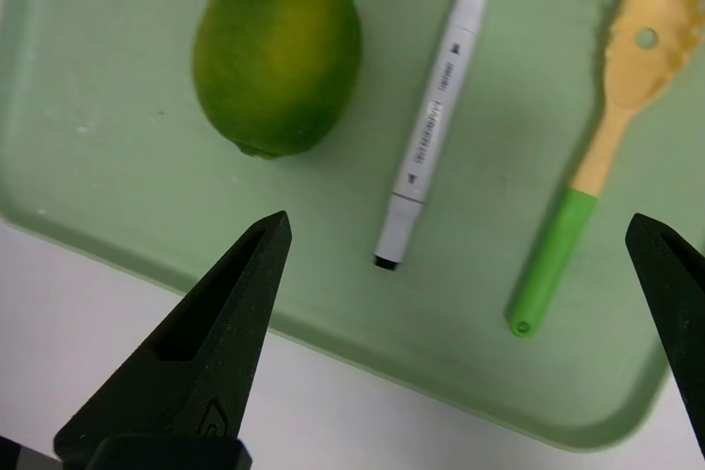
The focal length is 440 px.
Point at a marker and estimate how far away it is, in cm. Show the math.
Location: (429, 130)
Endpoints: (413, 127), (444, 137)
Size in pixels = √((444 − 413)² + (137 − 127)²) = 33 px
True size ≈ 1.6 cm
Distance = focal length × true size / size in pixels = 440 × 1.6 / 33 = 21.3 cm
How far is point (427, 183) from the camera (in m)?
0.21
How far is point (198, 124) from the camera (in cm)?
23.3
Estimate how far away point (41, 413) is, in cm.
27.0
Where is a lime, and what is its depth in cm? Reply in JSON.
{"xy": [275, 72], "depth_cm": 16.5}
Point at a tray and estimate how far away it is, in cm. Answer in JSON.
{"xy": [82, 169], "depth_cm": 24.3}
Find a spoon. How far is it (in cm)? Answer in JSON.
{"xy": [612, 122], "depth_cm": 19.9}
